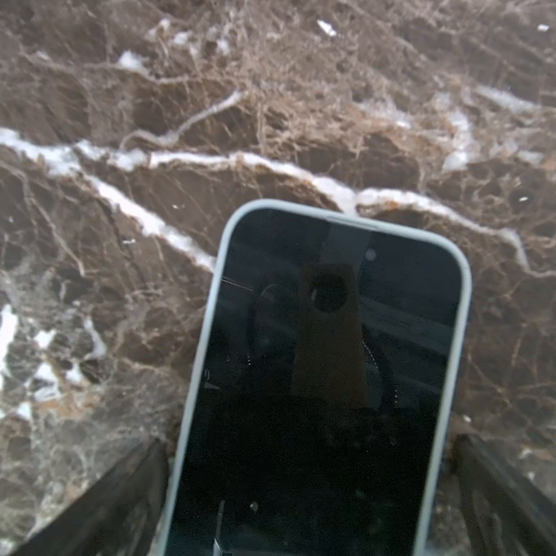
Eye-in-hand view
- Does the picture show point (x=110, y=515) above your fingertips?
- No.
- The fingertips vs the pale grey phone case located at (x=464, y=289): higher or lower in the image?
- In the image, the fingertips appear lower than the pale grey phone case located at (x=464, y=289).
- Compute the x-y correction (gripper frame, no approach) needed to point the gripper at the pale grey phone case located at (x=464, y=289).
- The gripper should go 43 mm to the right and 45 mm up.
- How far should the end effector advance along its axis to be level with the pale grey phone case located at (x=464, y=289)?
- Roughly 15 mm.
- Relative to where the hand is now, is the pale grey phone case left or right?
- For the pale grey phone case, it's right.
